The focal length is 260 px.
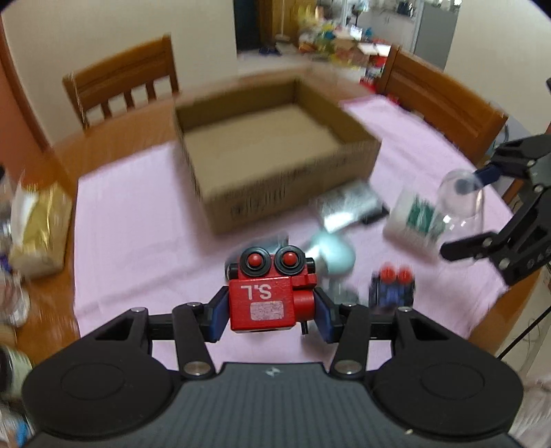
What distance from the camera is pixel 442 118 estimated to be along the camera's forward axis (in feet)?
1.705

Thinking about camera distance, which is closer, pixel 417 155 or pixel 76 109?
pixel 417 155

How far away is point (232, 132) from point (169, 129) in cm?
15.1

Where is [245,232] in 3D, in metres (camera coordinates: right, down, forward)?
(-0.034, 0.001, 0.327)

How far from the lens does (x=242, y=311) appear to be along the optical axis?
133 millimetres

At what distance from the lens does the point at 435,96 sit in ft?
1.686

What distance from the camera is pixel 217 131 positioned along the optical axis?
17.13 inches

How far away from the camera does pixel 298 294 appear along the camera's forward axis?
0.461 feet

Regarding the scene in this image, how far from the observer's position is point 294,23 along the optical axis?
289.5 centimetres

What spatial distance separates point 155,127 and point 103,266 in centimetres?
32.8

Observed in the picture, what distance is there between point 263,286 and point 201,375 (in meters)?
0.084

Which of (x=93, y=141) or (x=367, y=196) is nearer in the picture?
(x=367, y=196)

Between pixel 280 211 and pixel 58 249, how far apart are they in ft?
1.119

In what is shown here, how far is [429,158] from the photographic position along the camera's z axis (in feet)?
1.374

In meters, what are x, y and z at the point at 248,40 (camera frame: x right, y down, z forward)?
(-0.382, -3.053, 3.259)

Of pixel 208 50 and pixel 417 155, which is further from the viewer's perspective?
pixel 208 50

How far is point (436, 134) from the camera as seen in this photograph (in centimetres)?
47.3
